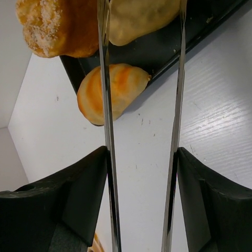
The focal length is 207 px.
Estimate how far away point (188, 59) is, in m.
0.222
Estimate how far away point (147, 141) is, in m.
0.298
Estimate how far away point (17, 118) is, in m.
0.752
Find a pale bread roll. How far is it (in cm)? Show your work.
Pixel: (141, 18)
Endpoints: (109, 22), (168, 22)
Apparent size = 168 - 109 = 59 px
True size: about 5.9 cm
Distance from the camera = focal length * true size / apparent size = 207 * 5.9 / 59 = 20.7 cm
